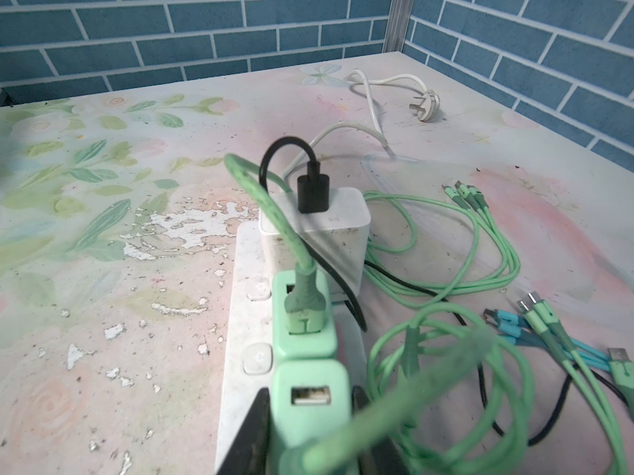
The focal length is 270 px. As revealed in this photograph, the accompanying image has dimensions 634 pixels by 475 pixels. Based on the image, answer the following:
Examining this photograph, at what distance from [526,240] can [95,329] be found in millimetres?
359

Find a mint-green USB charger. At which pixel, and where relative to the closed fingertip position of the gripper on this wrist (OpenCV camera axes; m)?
(307, 411), offset (0.002, -0.006, -0.015)

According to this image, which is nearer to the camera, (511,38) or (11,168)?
(11,168)

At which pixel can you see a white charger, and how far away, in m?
(316, 230), 0.123 m

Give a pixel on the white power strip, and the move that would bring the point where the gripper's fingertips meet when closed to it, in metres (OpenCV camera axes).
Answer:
(245, 329), offset (-0.033, -0.009, 0.046)

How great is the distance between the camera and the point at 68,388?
15.2cm

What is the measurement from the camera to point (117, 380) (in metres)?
0.157

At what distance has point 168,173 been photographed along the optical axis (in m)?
0.291

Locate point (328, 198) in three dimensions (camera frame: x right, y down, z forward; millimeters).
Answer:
(6, -18, 135)

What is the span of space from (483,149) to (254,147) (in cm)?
29.2

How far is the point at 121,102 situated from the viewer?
0.396 meters

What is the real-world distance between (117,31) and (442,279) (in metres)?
0.575

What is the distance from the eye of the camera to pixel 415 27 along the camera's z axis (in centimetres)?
60.3

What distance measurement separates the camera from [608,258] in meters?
0.249

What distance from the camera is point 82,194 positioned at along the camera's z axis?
262mm

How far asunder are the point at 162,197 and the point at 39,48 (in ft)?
1.209

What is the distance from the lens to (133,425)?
0.470 feet

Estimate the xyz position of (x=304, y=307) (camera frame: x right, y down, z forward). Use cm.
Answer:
(-0.4, 2.2, 8.9)

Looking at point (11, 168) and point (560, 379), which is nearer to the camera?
point (560, 379)

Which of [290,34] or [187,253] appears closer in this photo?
[187,253]
